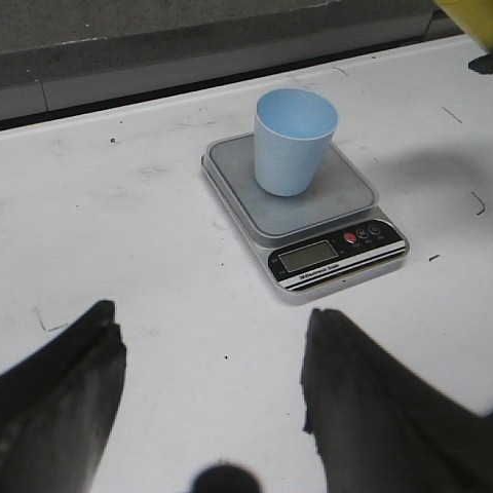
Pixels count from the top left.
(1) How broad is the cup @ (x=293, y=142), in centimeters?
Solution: About 6.8 cm across.
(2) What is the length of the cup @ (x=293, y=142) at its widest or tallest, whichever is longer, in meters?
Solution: It comes to about 0.099 m.
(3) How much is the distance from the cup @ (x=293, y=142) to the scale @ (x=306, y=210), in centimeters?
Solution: That's roughly 8.5 cm.
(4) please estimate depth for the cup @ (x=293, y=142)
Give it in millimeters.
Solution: The depth is 427 mm.
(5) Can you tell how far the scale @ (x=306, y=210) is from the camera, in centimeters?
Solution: Close to 48.7 cm.
